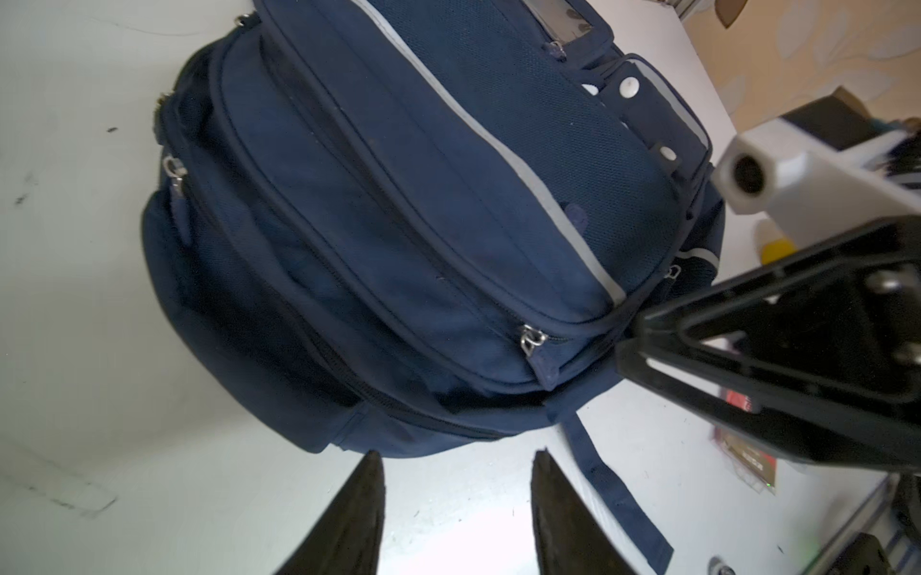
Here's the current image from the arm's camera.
To line the gripper up with the strap, it needs to move 6.0 inches right.
Along where the gripper points, the separation between its tips and the strap is 3.2 inches.
Aiming the end effector at the strap requires, in the camera image, a move down.
